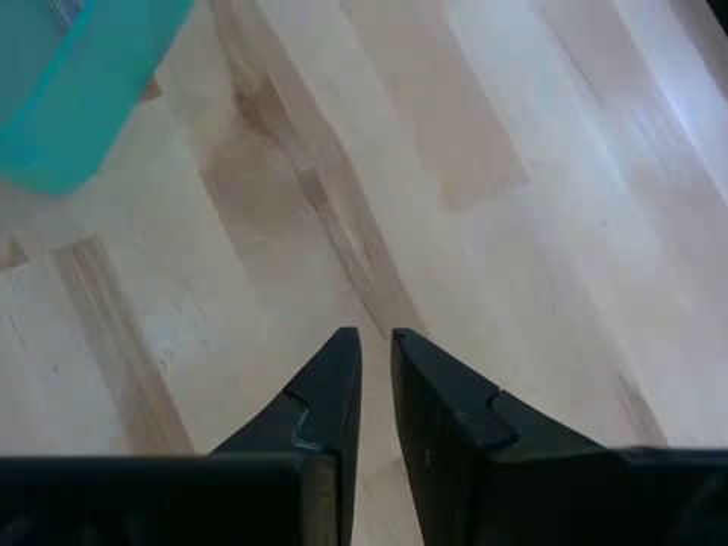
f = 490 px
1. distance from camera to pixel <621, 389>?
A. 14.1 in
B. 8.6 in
B
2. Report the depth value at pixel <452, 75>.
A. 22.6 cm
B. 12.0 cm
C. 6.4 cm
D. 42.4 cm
A
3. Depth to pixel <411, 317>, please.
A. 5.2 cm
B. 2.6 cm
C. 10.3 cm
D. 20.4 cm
D
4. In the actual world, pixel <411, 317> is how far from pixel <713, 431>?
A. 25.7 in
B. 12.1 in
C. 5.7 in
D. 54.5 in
C
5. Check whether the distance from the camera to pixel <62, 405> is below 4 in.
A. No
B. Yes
A
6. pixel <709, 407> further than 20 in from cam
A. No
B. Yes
A
